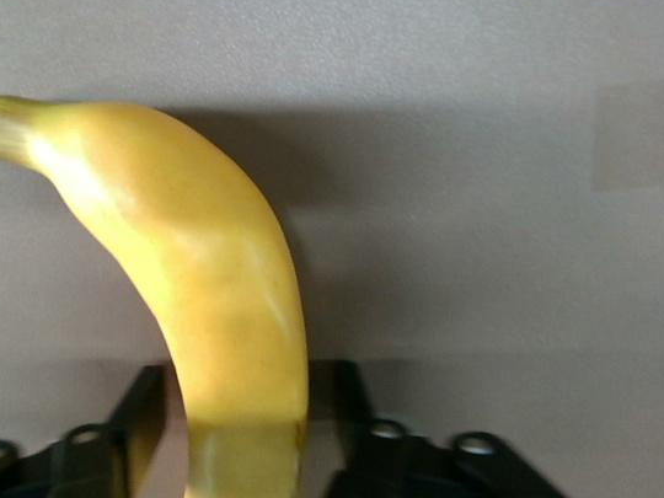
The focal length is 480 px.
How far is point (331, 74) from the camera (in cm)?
12.9
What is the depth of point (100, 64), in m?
0.13
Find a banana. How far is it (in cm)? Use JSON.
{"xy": [186, 224], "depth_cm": 10.4}
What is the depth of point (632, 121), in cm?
12.8
